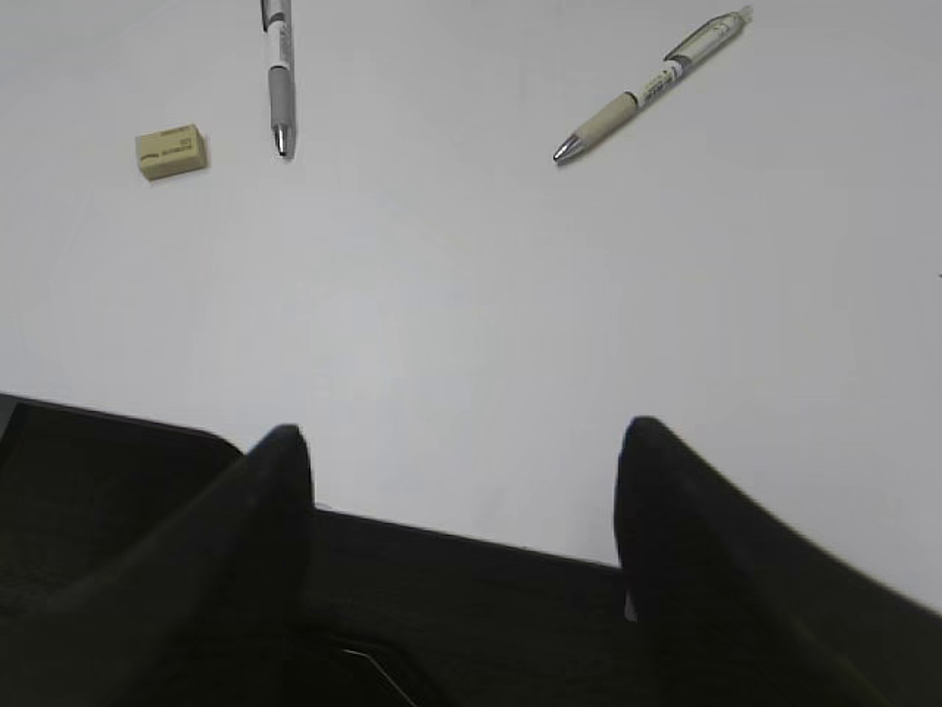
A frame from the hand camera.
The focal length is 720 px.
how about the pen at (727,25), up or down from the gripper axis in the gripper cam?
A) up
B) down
A) up

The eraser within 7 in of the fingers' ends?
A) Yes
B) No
B) No

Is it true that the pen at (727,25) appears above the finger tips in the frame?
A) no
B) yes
B) yes

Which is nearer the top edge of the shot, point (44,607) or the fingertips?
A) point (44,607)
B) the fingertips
B) the fingertips

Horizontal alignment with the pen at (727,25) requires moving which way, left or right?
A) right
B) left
A) right

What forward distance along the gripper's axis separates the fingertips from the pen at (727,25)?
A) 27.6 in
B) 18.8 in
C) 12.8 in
C) 12.8 in

